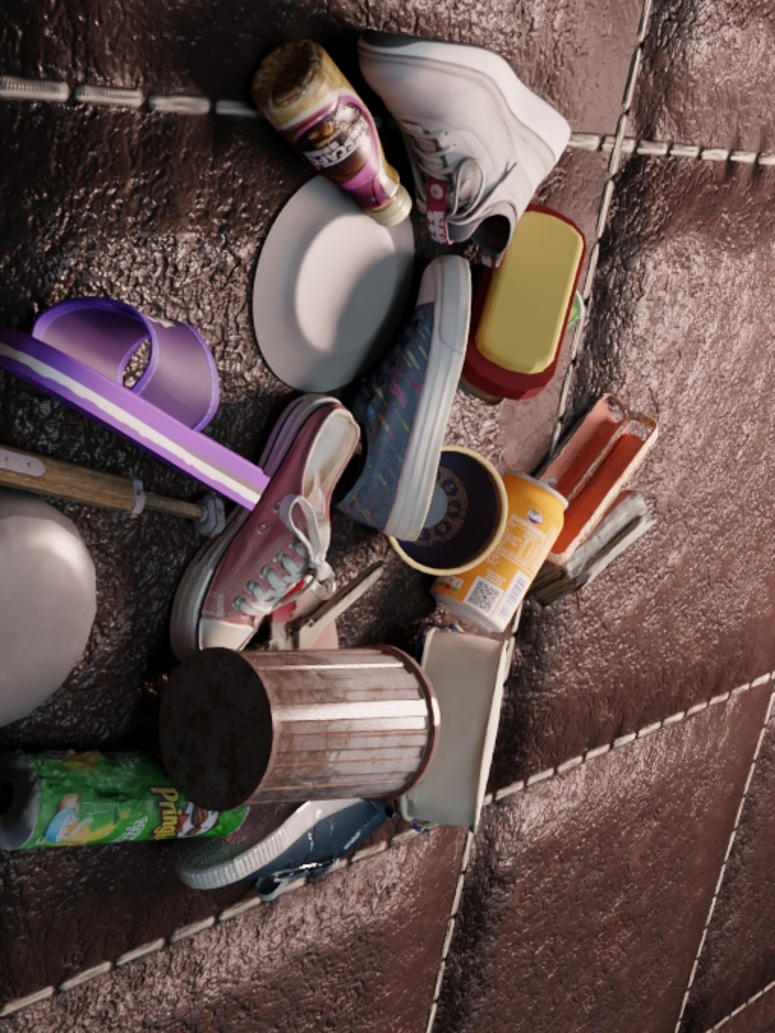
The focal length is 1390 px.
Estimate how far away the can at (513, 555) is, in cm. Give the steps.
Edge pixels: (538, 481), (462, 623)
Physical size across the line of sight ~ 15.3 cm
Size in pixels = sqrt((538 - 462)**2 + (623 - 481)**2) = 161 px
Distance = focal length * physical size / size in pixels = 1390 * 15.3 / 161 = 132.1 cm
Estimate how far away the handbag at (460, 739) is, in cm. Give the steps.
Edge pixels: (471, 633), (435, 825)
Physical size across the line of sight ~ 18.7 cm
Size in pixels = sqrt((471 - 435)**2 + (825 - 633)**2) = 195 px
Distance = focal length * physical size / size in pixels = 1390 * 18.7 / 195 = 133.3 cm
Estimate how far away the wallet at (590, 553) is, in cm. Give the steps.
Edge pixels: (536, 600), (647, 502)
Physical size across the line of sight ~ 15.2 cm
Size in pixels = sqrt((647 - 536)**2 + (600 - 502)**2) = 148 px
Distance = focal length * physical size / size in pixels = 1390 * 15.2 / 148 = 142.8 cm
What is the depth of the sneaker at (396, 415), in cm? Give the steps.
Edge pixels: (441, 255), (381, 533)
Physical size across the line of sight ~ 23.3 cm
Size in pixels = sqrt((441 - 381)**2 + (533 - 255)**2) = 284 px
Distance = focal length * physical size / size in pixels = 1390 * 23.3 / 284 = 114.0 cm
